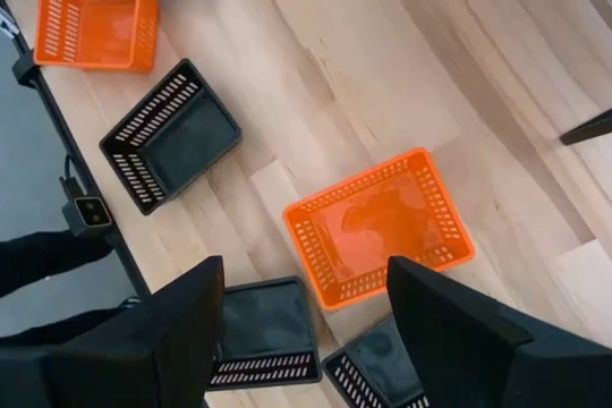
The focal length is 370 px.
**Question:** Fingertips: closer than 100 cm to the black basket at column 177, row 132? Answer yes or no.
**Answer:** Yes.

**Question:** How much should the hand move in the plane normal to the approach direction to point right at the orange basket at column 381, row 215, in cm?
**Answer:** Go 10.5 cm to the right and 9.7 cm down.

